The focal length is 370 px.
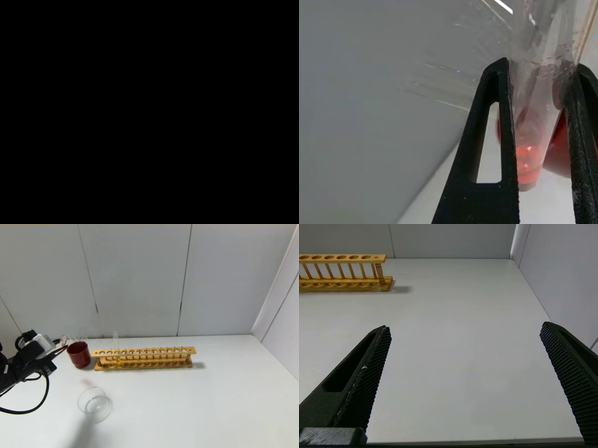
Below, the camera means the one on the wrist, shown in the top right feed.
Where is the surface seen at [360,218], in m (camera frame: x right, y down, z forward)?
(-0.116, 0.144, 0.533)

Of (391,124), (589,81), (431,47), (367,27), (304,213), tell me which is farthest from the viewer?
(304,213)

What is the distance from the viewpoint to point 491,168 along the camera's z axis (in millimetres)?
421

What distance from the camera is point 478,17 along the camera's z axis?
0.423m

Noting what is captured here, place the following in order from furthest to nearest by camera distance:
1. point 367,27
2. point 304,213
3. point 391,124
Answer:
point 304,213 → point 391,124 → point 367,27

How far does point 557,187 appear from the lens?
34.8 cm

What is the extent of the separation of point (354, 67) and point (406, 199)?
0.217m

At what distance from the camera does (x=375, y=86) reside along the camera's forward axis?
435mm

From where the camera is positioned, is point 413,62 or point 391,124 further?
point 391,124

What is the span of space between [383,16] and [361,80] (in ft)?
0.257

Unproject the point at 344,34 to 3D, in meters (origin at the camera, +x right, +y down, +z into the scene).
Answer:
(-0.107, -0.082, 0.395)

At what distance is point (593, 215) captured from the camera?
0.073m

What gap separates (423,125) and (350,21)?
16.0 centimetres

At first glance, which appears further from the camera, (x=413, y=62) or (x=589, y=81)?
(x=413, y=62)

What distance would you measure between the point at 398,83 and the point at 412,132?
0.240 feet

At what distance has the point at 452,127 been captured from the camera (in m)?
0.497

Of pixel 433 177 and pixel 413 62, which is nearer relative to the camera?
pixel 413 62

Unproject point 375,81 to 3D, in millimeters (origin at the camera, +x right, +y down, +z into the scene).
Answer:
(-81, -36, 433)

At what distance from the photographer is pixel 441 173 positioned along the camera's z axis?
1.687ft

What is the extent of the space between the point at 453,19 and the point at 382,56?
89mm

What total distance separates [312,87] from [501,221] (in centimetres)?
38.0

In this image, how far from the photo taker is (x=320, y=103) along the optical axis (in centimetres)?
43.0

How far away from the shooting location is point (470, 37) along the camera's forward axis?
43.5cm
